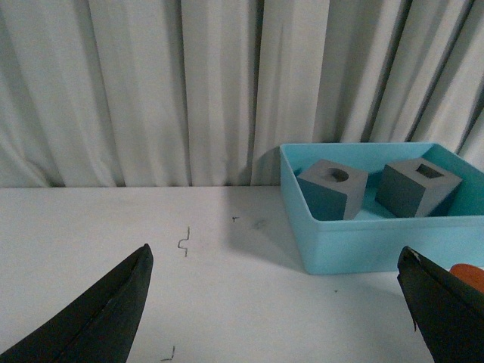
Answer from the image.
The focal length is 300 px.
<question>what's the forward distance to the box at [365, 243] from the fingertips along the approach axis
In centimeters, please. Return JSON.</question>
<answer>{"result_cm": 22.5}</answer>
<question>How far must the arm move sideways so the gripper is aligned with the box at [365, 243] in centimeters? Return JSON. Count right as positive.</question>
<answer>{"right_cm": 15.3}</answer>
